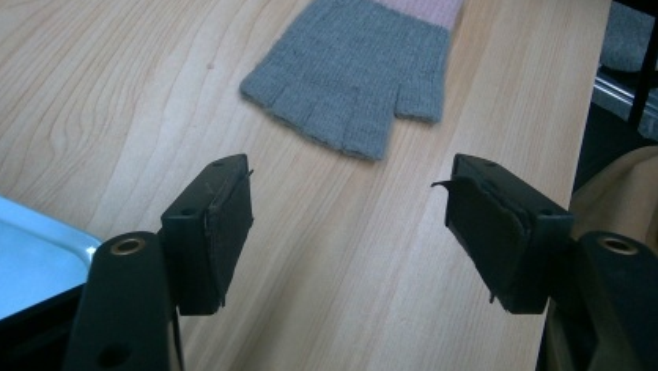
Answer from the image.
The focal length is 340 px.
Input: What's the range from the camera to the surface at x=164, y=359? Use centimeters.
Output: about 4.7cm
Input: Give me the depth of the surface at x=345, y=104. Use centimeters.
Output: about 20.6cm
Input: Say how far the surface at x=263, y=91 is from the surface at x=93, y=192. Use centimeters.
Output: about 10.5cm
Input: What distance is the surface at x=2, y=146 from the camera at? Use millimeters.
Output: about 176mm
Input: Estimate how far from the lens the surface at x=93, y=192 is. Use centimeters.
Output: about 17.4cm
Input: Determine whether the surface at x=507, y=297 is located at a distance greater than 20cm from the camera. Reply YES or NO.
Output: NO
